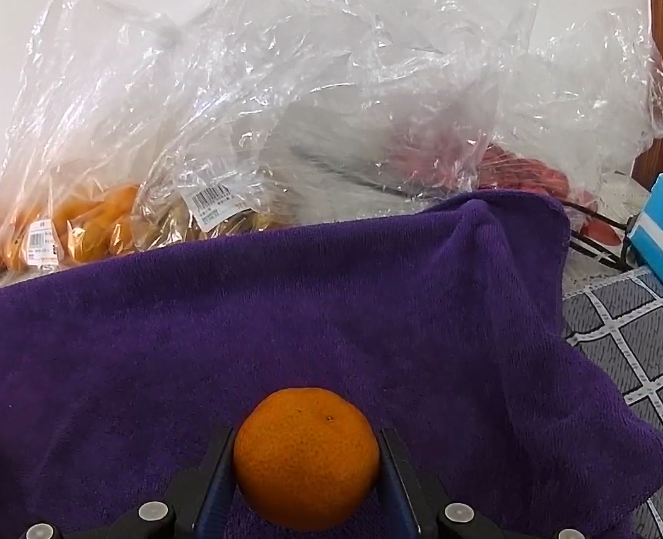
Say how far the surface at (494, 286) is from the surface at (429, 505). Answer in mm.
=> 104
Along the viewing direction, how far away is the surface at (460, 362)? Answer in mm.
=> 153
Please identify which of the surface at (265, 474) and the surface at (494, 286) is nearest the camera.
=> surface at (265, 474)
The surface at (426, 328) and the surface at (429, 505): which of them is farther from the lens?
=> surface at (426, 328)
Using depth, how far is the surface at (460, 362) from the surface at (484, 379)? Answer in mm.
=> 13
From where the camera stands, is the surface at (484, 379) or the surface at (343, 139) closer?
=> surface at (484, 379)
